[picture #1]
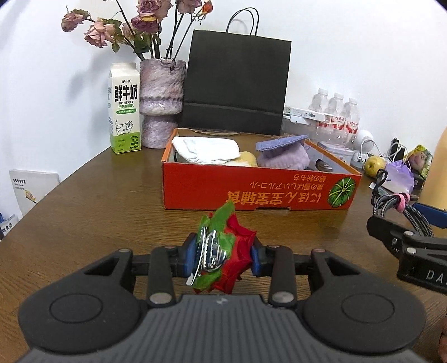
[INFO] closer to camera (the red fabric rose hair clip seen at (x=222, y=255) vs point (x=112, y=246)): the red fabric rose hair clip seen at (x=222, y=255)
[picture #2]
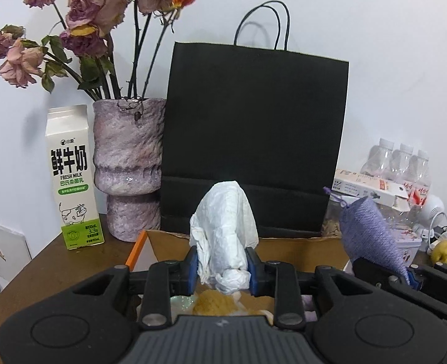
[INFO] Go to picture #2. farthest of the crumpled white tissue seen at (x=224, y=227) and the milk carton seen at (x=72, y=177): the milk carton
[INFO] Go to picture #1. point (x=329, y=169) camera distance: 15.8 inches
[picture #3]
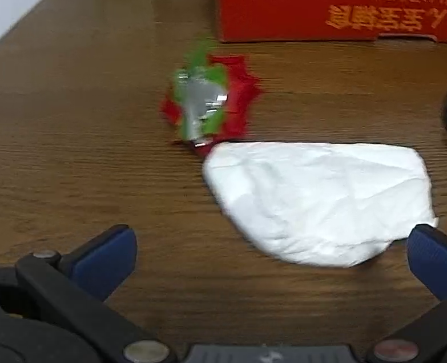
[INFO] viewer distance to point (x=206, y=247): 7.8 inches
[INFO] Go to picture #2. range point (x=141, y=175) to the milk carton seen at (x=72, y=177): 4.5 inches
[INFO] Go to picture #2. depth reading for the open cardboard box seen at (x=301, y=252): 12.4 inches
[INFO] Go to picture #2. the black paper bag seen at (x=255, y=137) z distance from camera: 12.4 inches
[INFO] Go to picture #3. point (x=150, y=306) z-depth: 7.0 inches
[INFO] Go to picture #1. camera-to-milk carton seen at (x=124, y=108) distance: 17.6 inches
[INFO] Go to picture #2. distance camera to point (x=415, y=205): 15.1 inches
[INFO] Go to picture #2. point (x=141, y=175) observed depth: 13.3 inches
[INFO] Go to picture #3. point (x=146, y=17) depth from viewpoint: 15.3 inches
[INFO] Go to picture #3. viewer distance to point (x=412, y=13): 12.3 inches
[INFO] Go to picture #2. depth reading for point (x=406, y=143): 15.7 inches
